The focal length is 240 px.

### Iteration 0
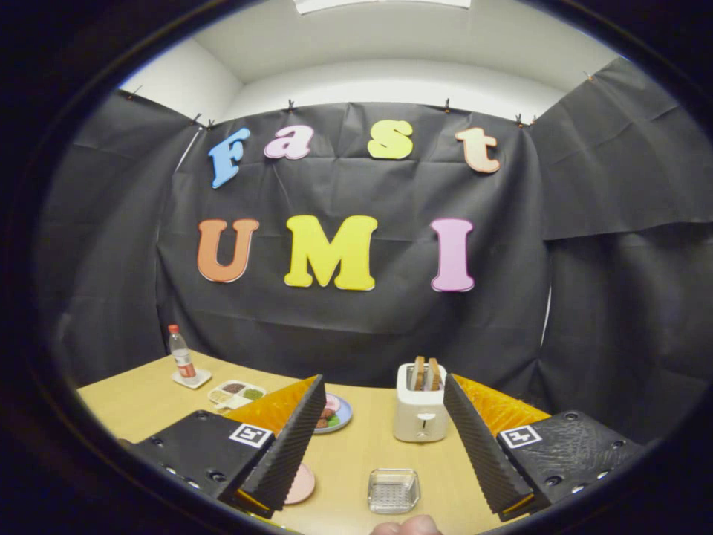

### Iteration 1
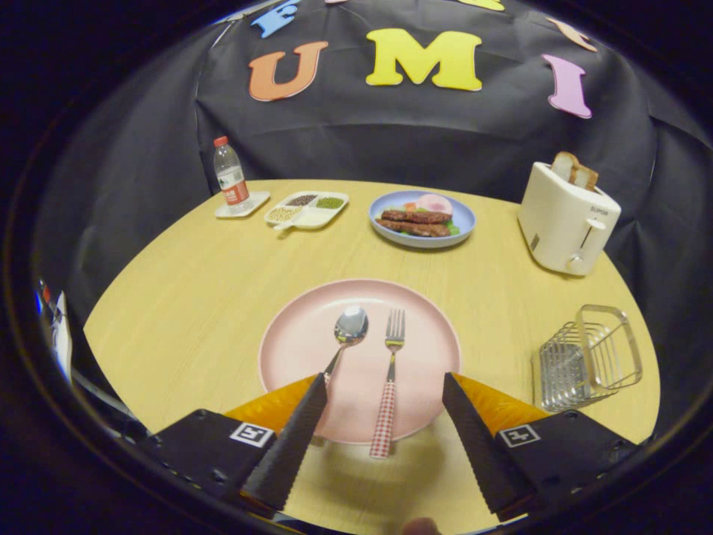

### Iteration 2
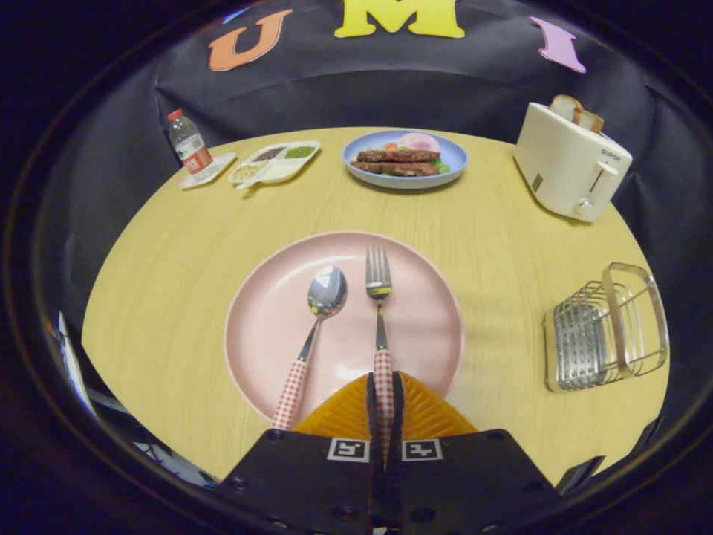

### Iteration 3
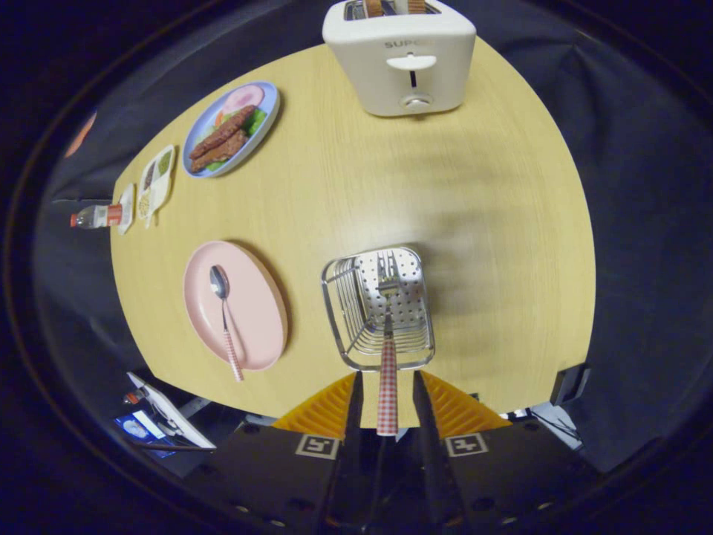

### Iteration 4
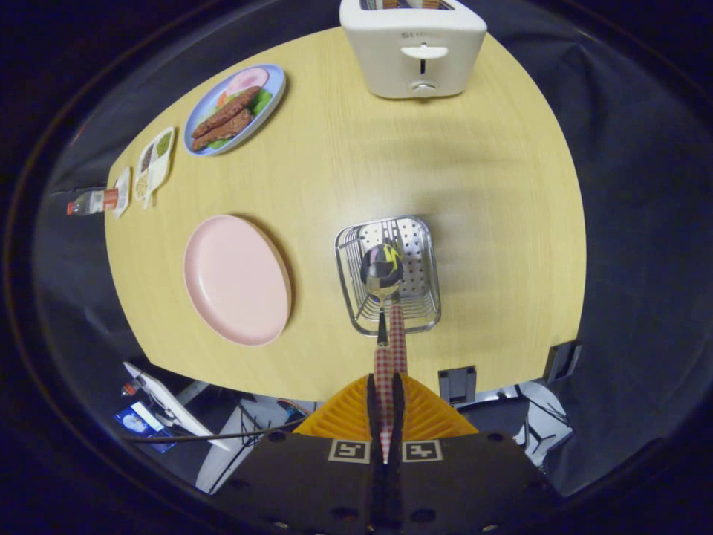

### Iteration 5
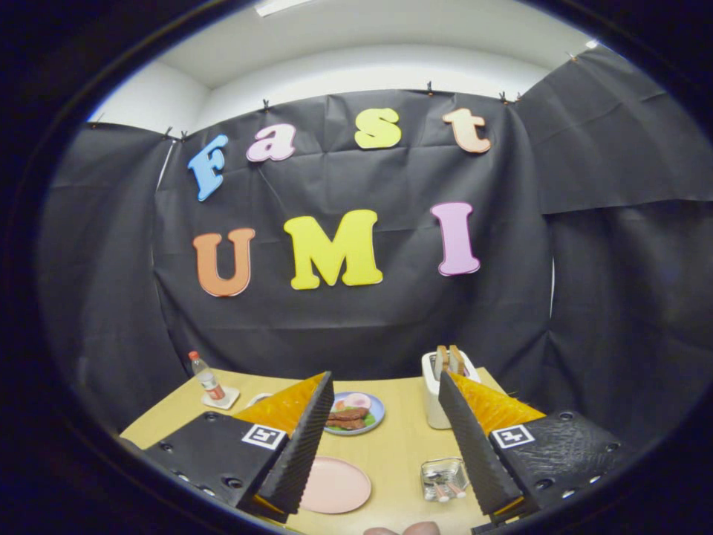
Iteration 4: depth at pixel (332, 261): 11.6 inches
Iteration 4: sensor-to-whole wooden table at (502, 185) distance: 9.0 inches
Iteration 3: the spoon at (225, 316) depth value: 12.9 inches
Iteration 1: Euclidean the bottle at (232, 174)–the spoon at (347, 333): 18.3 inches
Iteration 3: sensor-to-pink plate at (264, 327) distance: 12.2 inches
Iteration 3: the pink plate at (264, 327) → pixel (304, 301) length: 3.2 inches
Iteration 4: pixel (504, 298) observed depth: 10.0 inches
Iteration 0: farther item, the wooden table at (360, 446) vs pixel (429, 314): Pixel (429, 314)
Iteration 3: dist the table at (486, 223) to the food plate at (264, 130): 12.5 inches
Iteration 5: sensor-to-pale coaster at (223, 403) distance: 21.2 inches
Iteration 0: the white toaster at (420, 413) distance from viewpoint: 14.4 inches
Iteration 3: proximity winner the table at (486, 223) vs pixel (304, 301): The table at (486, 223)
